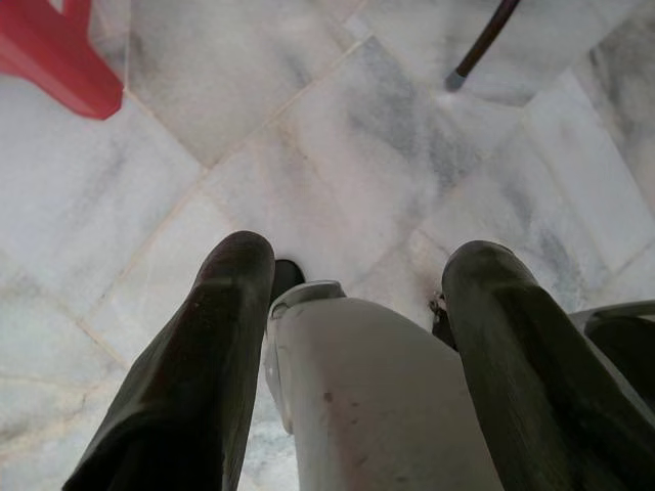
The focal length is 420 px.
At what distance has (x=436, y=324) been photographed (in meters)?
0.649

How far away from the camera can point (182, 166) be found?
610mm

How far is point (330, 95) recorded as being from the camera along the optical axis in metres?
0.635

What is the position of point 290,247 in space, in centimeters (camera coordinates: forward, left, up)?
(62.5, 6.0, -0.1)

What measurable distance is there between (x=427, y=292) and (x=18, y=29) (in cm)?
59.7

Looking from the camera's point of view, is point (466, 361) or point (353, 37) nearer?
point (466, 361)

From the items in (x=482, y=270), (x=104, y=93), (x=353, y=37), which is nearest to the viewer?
(x=482, y=270)

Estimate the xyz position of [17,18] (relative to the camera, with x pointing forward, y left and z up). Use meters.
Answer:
(0.415, 0.313, 0.228)

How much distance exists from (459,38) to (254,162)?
38.1 cm

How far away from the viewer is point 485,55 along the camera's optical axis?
0.663m

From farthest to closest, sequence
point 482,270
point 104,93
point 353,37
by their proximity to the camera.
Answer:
point 353,37
point 104,93
point 482,270

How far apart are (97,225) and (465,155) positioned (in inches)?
22.27

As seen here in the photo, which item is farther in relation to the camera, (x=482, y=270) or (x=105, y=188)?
(x=105, y=188)

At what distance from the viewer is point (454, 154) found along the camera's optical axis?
0.656 m

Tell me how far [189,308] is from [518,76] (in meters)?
0.744

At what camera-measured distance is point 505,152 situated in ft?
2.187

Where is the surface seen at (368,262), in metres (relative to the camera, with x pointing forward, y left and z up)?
(0.639, -0.059, -0.025)

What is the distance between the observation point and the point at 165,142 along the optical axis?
608mm

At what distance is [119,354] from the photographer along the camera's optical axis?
60.0 centimetres

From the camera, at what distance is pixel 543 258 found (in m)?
0.674

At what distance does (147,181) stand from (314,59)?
31.0cm

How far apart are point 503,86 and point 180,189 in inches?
20.94

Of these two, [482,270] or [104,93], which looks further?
[104,93]
